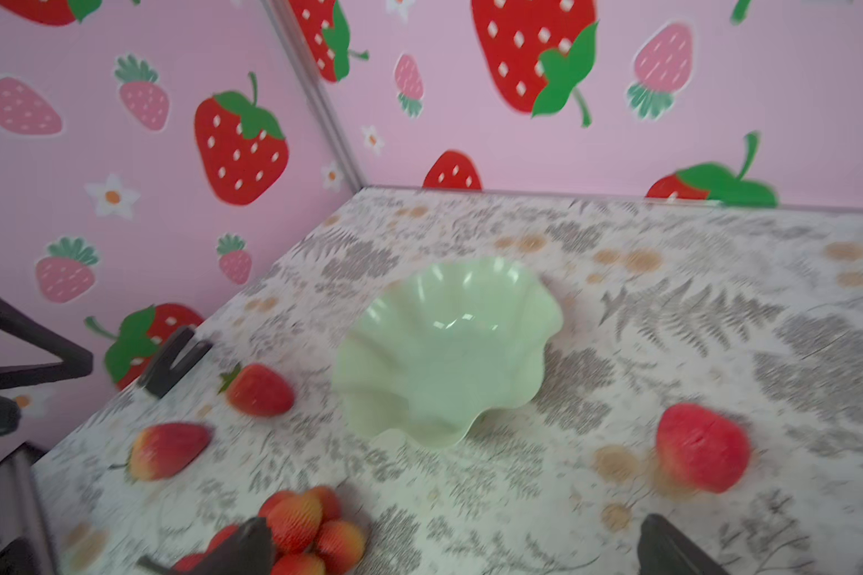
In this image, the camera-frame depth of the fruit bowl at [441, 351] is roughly 16.8 inches.
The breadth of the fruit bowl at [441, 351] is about 8.5 inches.
